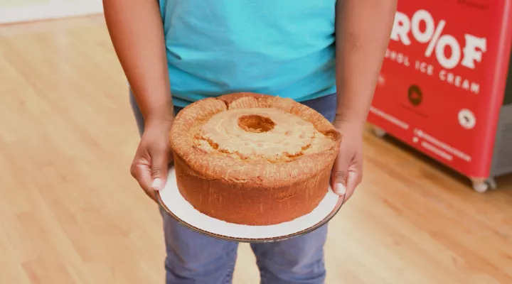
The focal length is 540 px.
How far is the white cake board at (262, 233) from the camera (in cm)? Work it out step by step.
Opposite edges: (156, 191), (335, 215)
True size ≈ 24.8 cm
Size in the image = √((335 - 156)² + (215 - 191)²) = 181 px
Depth = focal length · true size / size in the image = 540 · 24.8 / 181 = 74.0 cm
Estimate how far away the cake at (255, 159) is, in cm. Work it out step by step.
Opposite edges: (170, 145), (340, 145)
True size ≈ 23.4 cm
Size in the image = 340 - 170 = 170 px
Depth = focal length · true size / size in the image = 540 · 23.4 / 170 = 74.3 cm
